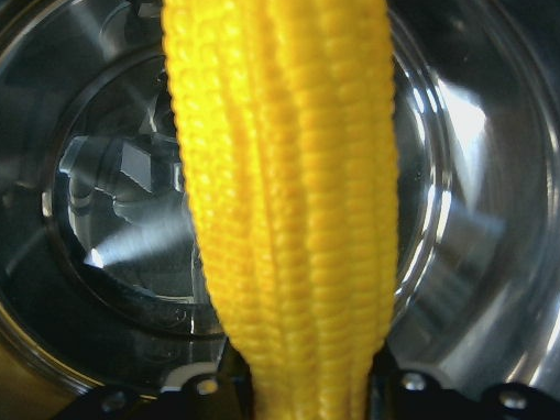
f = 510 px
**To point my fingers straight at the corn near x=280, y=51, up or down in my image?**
up

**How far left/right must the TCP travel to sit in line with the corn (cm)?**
0.8 cm to the left

